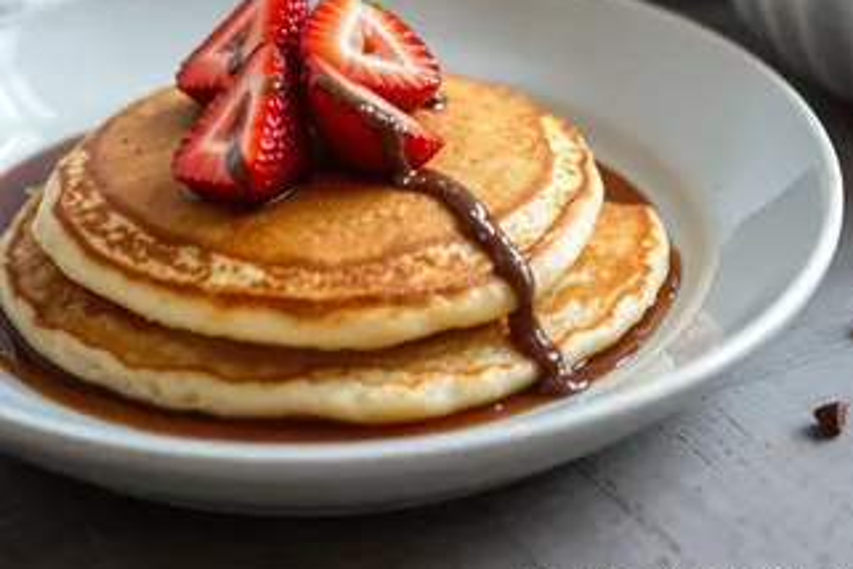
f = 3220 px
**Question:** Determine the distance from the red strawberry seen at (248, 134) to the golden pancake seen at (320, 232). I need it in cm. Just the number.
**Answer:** 2.5

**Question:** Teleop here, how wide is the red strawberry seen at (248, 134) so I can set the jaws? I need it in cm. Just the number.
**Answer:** 2.4

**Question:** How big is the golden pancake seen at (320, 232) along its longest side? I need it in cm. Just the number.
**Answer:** 11.5

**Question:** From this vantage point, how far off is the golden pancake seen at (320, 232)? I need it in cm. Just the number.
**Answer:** 66.6

